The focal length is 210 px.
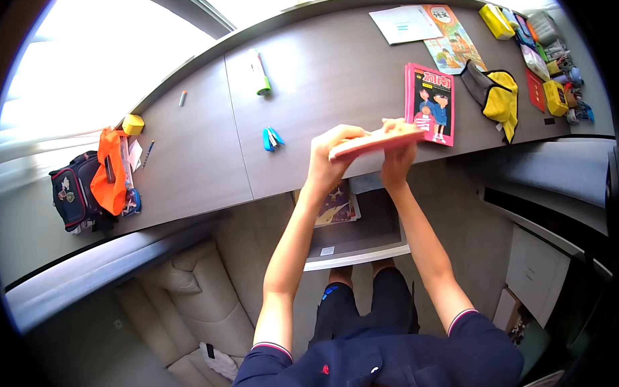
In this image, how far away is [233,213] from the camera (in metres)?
1.48

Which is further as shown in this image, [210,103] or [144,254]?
[144,254]

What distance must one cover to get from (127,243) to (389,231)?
1200mm

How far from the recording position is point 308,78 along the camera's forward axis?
1.636 ft

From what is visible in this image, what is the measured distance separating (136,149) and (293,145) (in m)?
0.74

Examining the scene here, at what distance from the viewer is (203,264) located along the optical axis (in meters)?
1.31

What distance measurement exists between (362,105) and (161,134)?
700mm

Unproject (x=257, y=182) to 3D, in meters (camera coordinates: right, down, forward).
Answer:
(-0.142, -0.030, 0.549)

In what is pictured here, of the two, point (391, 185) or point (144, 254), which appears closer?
point (391, 185)

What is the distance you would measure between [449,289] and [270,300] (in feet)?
1.14

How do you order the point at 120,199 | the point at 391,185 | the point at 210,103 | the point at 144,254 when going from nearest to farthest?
the point at 391,185, the point at 210,103, the point at 120,199, the point at 144,254

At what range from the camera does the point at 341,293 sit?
0.72 meters

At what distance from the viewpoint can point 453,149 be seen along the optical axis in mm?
431

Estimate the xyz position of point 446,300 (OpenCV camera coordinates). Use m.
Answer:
(0.250, 0.191, 0.276)

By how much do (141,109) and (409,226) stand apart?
1023 millimetres

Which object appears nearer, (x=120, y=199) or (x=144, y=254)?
(x=120, y=199)

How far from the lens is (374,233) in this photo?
0.78 meters

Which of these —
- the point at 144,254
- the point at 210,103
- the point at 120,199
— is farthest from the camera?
the point at 144,254

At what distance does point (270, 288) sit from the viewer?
37.8 cm

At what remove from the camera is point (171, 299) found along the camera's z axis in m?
1.35

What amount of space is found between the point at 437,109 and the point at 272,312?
1.844 feet

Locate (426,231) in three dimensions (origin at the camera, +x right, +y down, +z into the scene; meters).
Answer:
(0.234, 0.074, 0.361)

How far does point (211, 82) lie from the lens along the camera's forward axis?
1.756 feet
